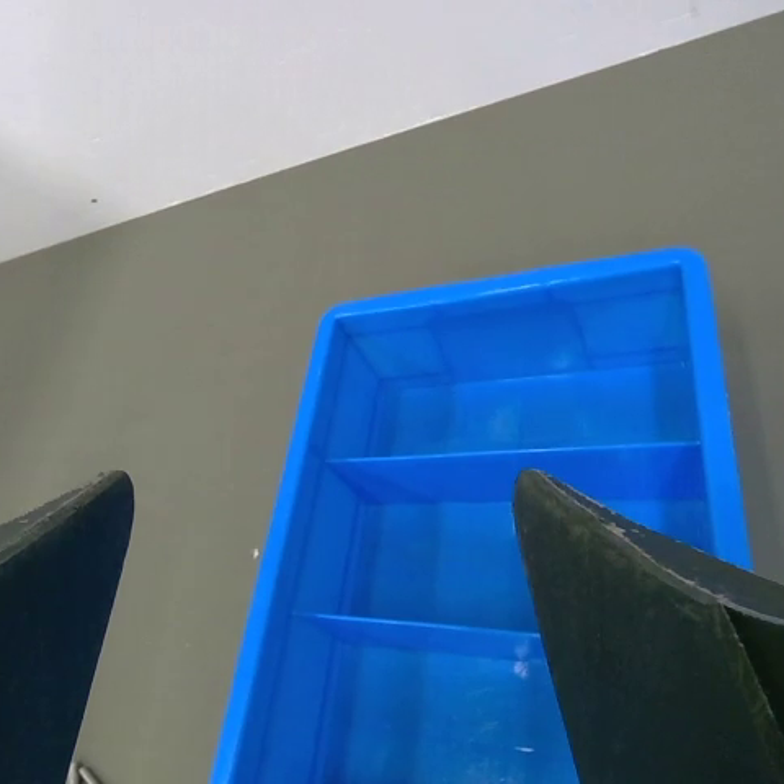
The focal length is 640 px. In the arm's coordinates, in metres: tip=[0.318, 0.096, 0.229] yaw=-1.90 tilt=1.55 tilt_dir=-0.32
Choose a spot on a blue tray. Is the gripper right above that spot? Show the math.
Blue tray: at (391, 668)
Where the gripper would land: (525, 694)
Gap right in the picture ≈ -0.066 m
Gap up in the picture ≈ 0.021 m
Picture right, in the arm's axes = (cos(yaw), sin(yaw)) = (cos(-1.90), sin(-1.90)) = (-0.323, -0.946)
Picture up, in the arm's axes = (-sin(yaw), cos(yaw)) = (0.946, -0.323)
Move = gap right × picture right + gap up × picture up = -0.066 × (-0.323, -0.946) + 0.021 × (0.946, -0.323) = (0.041, 0.056) m
New position = tip + move = (0.318, 0.096) + (0.041, 0.056) = (0.359, 0.152) m
Length of the move = √(0.041² + 0.056²) = 0.069 m
Lined up (within 0.02 m)? 0.069 ≥ 0.02, so no
